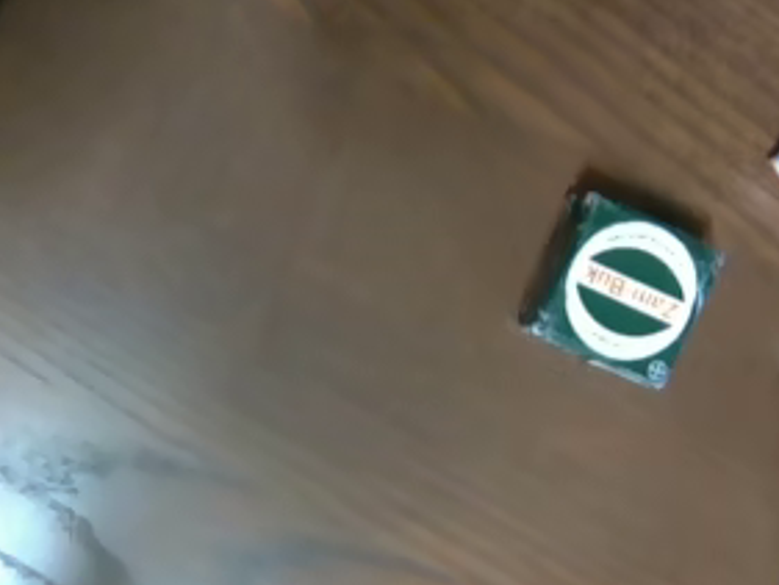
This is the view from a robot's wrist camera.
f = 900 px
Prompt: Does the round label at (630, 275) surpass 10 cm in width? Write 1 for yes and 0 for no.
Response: 0

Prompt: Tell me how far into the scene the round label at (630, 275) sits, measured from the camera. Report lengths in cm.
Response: 36.2 cm

